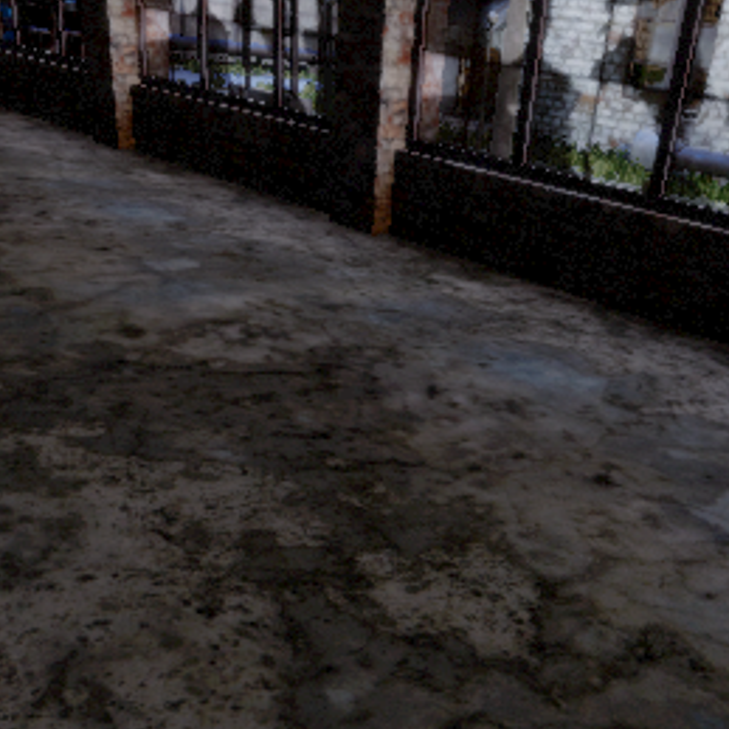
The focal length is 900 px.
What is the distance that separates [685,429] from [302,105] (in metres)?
24.2

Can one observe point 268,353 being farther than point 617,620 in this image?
Yes

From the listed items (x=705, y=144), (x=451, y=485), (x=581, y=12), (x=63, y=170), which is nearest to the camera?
(x=451, y=485)

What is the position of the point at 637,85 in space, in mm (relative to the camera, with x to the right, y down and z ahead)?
(8682, -8330, 29975)

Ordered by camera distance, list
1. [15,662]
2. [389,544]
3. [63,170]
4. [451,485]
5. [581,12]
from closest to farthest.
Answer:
[15,662]
[389,544]
[451,485]
[63,170]
[581,12]

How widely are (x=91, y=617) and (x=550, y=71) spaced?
3057 cm

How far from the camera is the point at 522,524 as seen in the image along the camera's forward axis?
3431 millimetres

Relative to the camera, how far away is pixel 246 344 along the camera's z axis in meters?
5.29

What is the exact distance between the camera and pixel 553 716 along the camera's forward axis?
2.33 m

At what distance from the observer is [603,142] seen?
2960 centimetres

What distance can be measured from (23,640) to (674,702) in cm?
188

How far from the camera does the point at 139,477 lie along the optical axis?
362 cm

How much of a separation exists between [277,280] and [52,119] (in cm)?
787

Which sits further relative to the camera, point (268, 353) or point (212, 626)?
point (268, 353)

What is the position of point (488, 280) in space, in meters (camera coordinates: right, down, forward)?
(1.00, -0.60, 7.35)

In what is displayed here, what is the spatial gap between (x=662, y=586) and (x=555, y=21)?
3002cm

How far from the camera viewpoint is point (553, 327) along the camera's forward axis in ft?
20.3

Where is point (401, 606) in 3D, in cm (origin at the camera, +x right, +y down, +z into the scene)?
(12, 79, 283)

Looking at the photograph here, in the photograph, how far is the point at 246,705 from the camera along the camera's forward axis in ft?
7.66

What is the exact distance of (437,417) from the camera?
4.45 meters

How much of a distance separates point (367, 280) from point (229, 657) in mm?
4670

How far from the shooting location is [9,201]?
8.37 m
